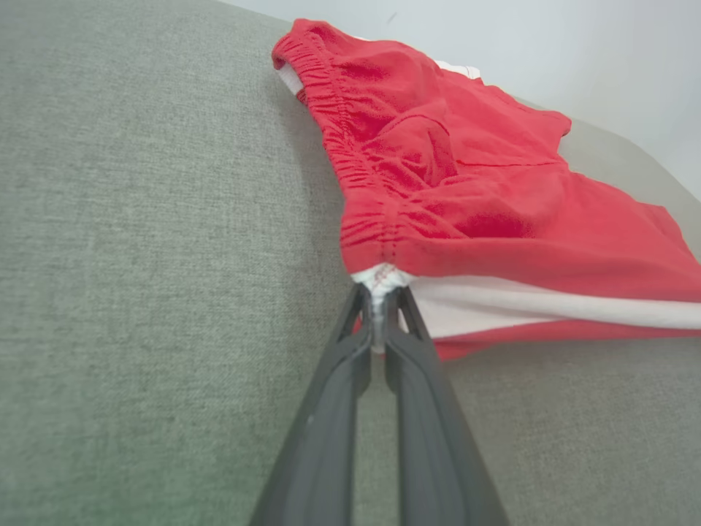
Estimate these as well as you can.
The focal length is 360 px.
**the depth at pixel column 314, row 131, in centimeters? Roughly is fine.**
About 21 cm

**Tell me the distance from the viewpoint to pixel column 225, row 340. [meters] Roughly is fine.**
About 0.12 m

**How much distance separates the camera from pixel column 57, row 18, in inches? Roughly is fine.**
About 8 in

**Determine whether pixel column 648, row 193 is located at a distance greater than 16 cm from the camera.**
Yes

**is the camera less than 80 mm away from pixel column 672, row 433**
No

